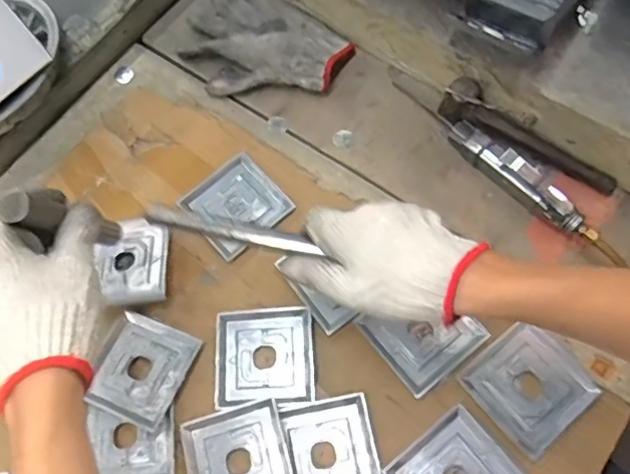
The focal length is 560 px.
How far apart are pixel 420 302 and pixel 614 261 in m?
0.237

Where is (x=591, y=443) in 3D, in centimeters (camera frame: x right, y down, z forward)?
(23.2, 17.3, 47.0)

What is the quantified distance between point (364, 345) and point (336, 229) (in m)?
0.144

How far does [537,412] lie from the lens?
0.477 meters

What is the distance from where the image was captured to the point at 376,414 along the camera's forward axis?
49.6cm

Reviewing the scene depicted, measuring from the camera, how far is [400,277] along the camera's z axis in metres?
0.389

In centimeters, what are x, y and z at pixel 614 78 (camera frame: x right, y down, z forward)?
(27.6, -14.6, 51.6)

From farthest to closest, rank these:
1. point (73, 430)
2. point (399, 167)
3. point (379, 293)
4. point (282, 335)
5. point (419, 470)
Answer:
point (399, 167) > point (282, 335) > point (419, 470) > point (379, 293) > point (73, 430)

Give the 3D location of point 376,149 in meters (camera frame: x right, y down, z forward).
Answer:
(0.066, -0.094, 0.598)

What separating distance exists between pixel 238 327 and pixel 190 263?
0.085 meters

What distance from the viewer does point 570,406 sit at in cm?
48.0

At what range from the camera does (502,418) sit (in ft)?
1.571

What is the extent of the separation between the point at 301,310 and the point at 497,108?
0.931 feet

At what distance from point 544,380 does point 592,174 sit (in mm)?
210

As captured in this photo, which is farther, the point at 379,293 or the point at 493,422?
the point at 493,422

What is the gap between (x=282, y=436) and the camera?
48.3cm

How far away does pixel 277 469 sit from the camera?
0.476 m

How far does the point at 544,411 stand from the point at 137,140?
19.20 inches

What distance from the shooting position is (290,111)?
0.625 meters

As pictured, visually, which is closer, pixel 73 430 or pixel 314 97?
pixel 73 430

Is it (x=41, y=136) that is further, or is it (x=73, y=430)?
(x=41, y=136)

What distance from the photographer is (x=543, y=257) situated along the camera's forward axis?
21.37 inches

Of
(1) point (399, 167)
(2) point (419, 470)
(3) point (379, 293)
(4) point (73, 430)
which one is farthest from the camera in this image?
(1) point (399, 167)
